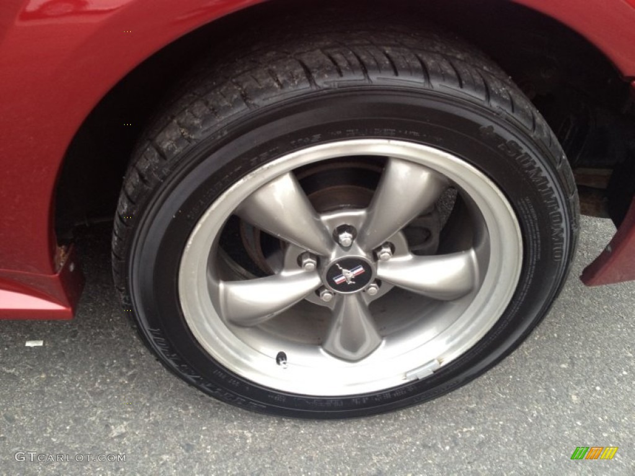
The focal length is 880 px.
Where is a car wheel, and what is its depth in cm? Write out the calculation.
Pixel: (345, 224)
Edges: (116, 271), (570, 173)
Size in the image = sqrt((570 - 116)^2 + (271 - 173)^2) = 464 px
True size ≈ 60.8 cm
Distance from the camera = focal length * true size / size in the image = 880 * 60.8 / 464 = 115.3 cm
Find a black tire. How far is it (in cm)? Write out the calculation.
Pixel: (325, 111)
Edges: (115, 222), (557, 142)
Size in the image = sqrt((557 - 115)^2 + (222 - 142)^2) = 449 px
True size ≈ 54.0 cm
Distance from the camera = focal length * true size / size in the image = 880 * 54.0 / 449 = 105.8 cm
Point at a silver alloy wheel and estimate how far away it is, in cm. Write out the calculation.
Pixel: (356, 319)
Edges: (183, 312), (521, 240)
Size in the image = sqrt((521 - 183)^2 + (312 - 240)^2) = 346 px
True size ≈ 48.7 cm
Distance from the camera = focal length * true size / size in the image = 880 * 48.7 / 346 = 123.9 cm
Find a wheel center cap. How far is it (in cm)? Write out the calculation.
Pixel: (348, 274)
Edges: (324, 281), (373, 269)
Size in the image = sqrt((373 - 324)^2 + (281 - 269)^2) = 50 px
True size ≈ 7.0 cm
Distance from the camera = focal length * true size / size in the image = 880 * 7.0 / 50 = 123.2 cm
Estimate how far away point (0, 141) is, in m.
1.00
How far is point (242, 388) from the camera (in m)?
1.27
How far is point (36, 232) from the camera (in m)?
1.09
